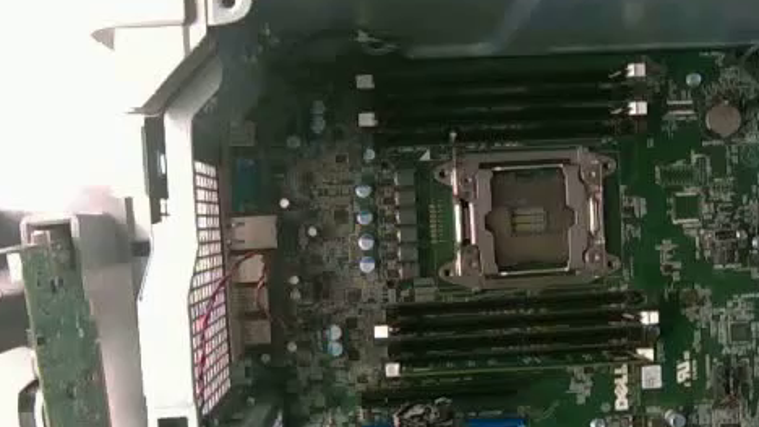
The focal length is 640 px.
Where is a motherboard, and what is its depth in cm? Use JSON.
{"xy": [510, 276], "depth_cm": 35.7}
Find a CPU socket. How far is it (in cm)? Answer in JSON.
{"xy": [527, 205], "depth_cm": 35.7}
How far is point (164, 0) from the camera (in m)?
0.20
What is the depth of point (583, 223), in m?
0.36
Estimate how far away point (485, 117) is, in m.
0.36
